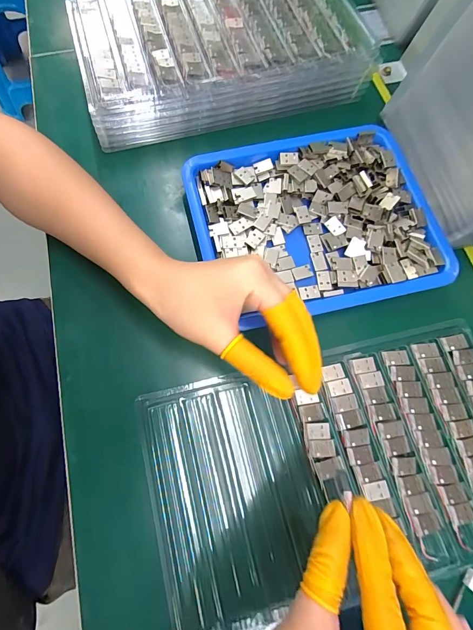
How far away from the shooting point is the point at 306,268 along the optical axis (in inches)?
12.34

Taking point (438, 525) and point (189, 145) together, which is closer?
point (438, 525)

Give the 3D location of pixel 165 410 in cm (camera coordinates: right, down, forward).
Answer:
(-6.0, 7.3, 27.8)

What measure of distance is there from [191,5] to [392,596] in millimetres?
485

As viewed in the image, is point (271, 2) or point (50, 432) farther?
point (50, 432)

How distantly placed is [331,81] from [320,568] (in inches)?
15.58

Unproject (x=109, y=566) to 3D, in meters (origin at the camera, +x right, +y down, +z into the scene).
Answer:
(-0.095, 0.177, 0.259)

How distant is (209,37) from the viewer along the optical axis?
0.979ft

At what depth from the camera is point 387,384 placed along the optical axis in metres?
0.304

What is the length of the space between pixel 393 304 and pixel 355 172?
0.128 m

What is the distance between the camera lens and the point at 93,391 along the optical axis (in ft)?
0.901

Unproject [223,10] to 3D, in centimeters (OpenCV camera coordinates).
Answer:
(-1.3, -32.4, 30.9)

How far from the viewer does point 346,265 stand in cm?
31.4

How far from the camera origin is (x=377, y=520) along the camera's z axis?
21.5 centimetres

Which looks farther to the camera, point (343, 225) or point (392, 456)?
point (343, 225)

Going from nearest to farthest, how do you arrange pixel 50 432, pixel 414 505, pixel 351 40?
pixel 414 505 → pixel 351 40 → pixel 50 432

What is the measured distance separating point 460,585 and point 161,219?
1.175ft

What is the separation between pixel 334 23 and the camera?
1.036ft

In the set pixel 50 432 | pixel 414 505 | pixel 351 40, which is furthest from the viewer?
pixel 50 432

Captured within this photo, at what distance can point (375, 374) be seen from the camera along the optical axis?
0.303 m

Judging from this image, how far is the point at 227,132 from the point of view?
34.6 centimetres

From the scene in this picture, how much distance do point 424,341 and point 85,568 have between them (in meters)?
0.318

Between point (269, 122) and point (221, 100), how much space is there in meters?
0.072
